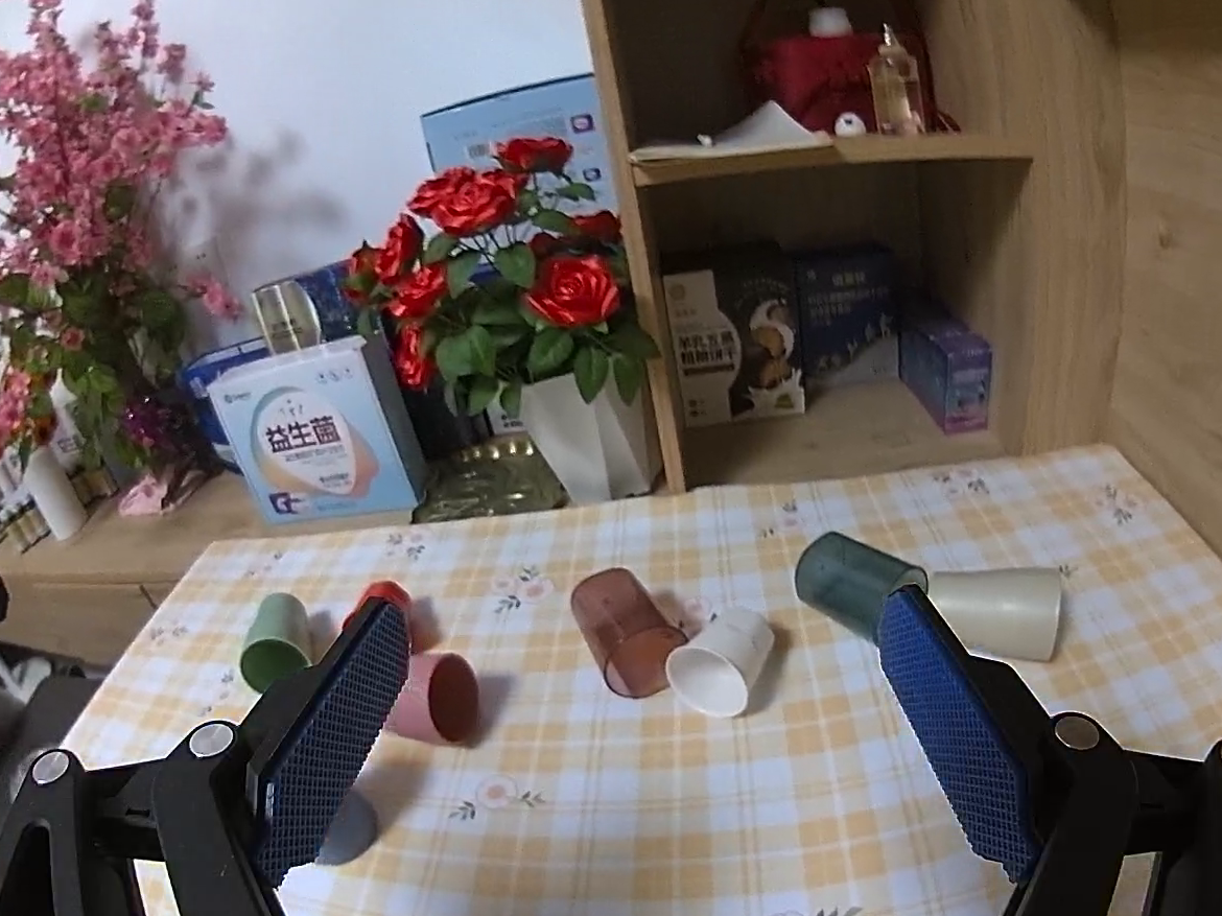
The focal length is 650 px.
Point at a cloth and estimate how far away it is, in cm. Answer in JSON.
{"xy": [610, 898], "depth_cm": 31.9}
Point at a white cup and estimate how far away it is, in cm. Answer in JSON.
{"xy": [709, 672], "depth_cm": 44.9}
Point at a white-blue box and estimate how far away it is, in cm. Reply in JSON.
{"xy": [321, 431], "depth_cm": 79.0}
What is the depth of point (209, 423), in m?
1.017
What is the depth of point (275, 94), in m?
0.840
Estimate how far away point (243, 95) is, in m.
0.838
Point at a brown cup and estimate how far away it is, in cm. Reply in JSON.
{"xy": [628, 634], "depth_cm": 44.2}
